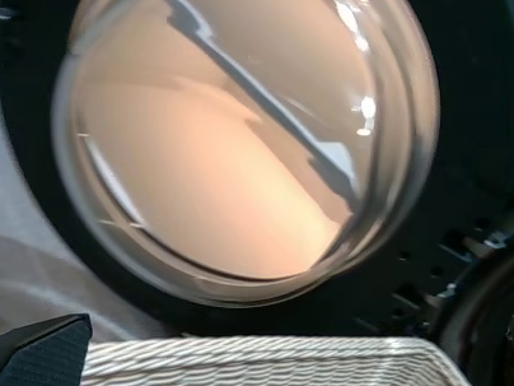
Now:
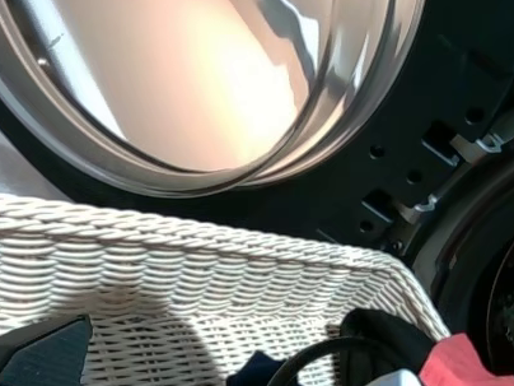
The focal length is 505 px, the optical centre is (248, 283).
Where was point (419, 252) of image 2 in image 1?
[443, 330]
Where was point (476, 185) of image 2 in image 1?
[487, 273]
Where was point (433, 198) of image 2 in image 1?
[451, 285]
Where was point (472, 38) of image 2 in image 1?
[475, 170]
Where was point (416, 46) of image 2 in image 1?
[432, 178]
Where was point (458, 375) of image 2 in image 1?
out of view
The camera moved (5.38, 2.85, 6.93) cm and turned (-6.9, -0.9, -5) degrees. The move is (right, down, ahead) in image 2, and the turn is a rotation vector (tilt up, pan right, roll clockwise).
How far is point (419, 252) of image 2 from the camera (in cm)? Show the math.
Same point in image 1: (443, 330)
Lens distortion: small
Corrected for the turn = (443, 330) rotated by (6.9, 0.9, 5) degrees = (449, 286)
Parallax in y = 286 − 252 = 34 px
Pixels from centre = 286 − 283 = 3 px
Depth = (focal length × move down − pixels from centre × move ahead) / parallax = (505 × 2.85 − 3 × 6.93) / 34 = (1439.25 − 20.79) / 34 = 1418.46 / 34 = 41.7 cm
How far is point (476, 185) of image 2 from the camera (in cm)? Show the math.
Same point in image 1: (487, 273)
Lens distortion: small
Corrected for the turn = (487, 273) rotated by (6.9, 0.9, 5) degrees = (501, 233)
Parallax in y = 233 − 185 = 48 px
Pixels from centre = 233 − 283 = -50 px
Depth = (focal length × move down − pixels from centre × move ahead) / parallax = (505 × 2.85 − (-50) × 6.93) / 48 = (1439.25 − (-346.5)) / 48 = 1785.75 / 48 = 37.2 cm
